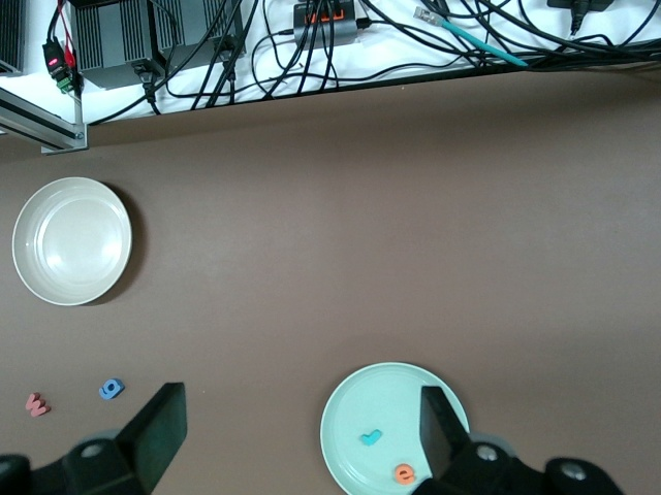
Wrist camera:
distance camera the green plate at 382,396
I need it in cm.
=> 55.4
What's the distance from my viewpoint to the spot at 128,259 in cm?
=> 61.8
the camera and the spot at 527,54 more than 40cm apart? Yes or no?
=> yes
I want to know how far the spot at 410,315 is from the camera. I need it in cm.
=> 56.2
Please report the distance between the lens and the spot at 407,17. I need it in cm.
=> 59.3
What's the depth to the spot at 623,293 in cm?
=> 52.9
